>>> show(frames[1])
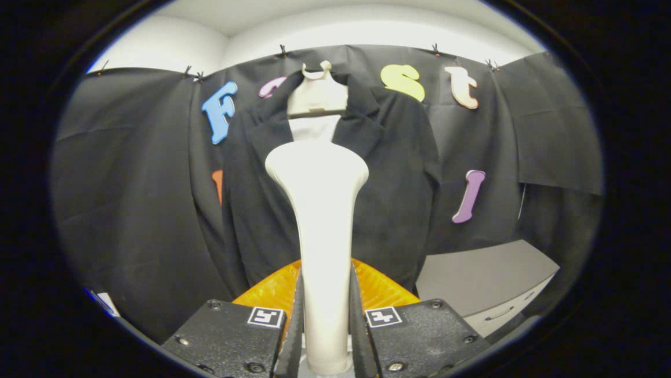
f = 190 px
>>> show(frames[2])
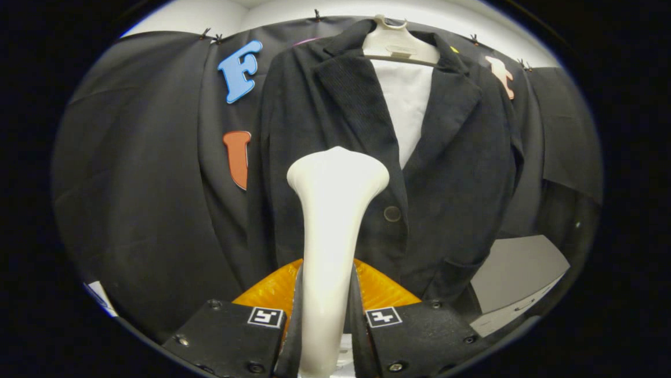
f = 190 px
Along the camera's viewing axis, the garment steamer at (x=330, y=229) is 12 cm out.
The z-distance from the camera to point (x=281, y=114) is 22 cm.
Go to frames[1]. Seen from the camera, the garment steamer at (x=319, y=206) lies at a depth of 13 cm.
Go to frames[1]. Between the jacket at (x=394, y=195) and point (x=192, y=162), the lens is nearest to the jacket at (x=394, y=195).
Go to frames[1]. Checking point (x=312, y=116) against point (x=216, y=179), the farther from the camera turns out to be point (x=216, y=179).
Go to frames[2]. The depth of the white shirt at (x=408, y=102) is 20 cm.
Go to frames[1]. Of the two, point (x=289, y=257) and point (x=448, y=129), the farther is point (x=448, y=129).
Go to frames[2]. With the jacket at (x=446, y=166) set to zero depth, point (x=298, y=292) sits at -12 cm.
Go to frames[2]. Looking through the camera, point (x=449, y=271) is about 24 cm away.
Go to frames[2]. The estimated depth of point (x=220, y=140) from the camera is 69 cm.
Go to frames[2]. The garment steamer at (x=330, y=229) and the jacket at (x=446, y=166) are 18 cm apart.
